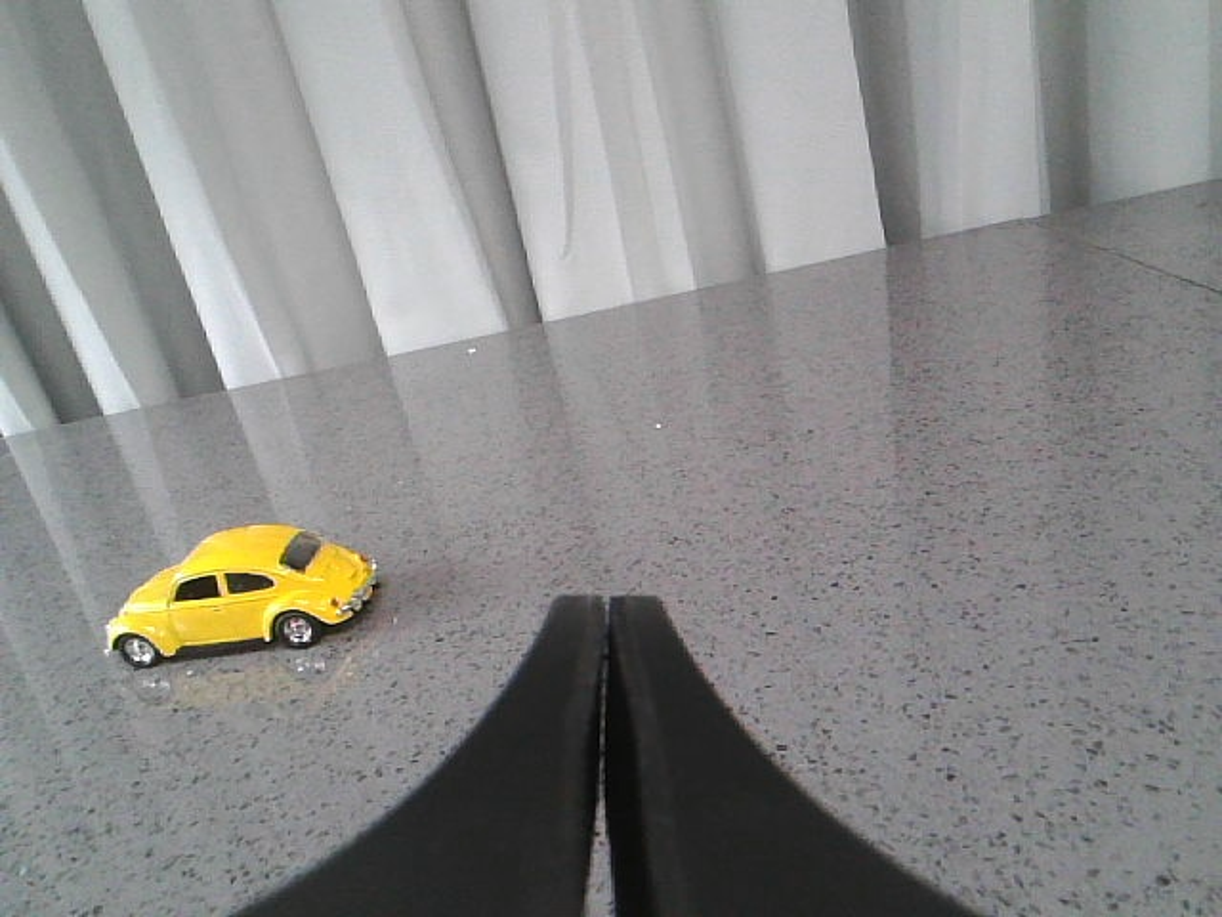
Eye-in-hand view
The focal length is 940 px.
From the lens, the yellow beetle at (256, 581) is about 0.37 meters away.
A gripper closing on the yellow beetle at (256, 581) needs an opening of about 0.05 meters.
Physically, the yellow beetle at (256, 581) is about 0.10 meters in length.
